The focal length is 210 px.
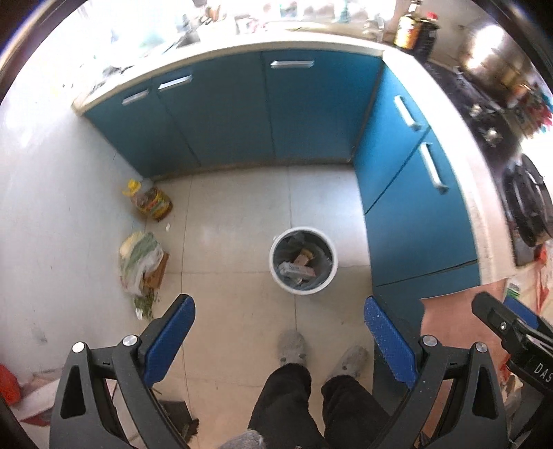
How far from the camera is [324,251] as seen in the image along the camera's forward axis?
79.9 centimetres

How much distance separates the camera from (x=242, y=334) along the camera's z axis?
90.0cm

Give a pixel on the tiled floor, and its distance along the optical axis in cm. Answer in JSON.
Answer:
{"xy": [238, 221], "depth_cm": 106.8}

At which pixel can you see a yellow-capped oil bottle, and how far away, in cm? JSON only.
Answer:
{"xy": [150, 202], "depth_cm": 93.3}

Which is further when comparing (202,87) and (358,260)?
(358,260)

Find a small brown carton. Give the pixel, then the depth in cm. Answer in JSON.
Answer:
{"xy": [302, 258], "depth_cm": 91.5}

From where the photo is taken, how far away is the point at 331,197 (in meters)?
1.083

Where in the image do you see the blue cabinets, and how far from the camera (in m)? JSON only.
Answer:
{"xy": [311, 114], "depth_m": 0.742}

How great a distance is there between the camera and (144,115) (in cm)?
63.7

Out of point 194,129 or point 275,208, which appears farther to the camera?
point 275,208

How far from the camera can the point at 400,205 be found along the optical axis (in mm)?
584

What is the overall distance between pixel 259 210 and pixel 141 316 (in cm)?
82.2

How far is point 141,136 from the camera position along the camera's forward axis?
2.469 ft

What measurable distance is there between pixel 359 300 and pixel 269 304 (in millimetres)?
432

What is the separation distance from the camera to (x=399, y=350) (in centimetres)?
6.5

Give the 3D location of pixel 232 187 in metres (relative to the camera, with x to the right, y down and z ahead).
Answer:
(-0.251, -0.266, 1.131)

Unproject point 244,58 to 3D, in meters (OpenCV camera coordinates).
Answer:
(-0.103, -0.559, 0.484)

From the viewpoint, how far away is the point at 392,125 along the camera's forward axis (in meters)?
0.550

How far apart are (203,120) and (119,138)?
45.9cm

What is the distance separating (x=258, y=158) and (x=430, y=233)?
87.0 cm

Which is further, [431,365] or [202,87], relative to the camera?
[202,87]
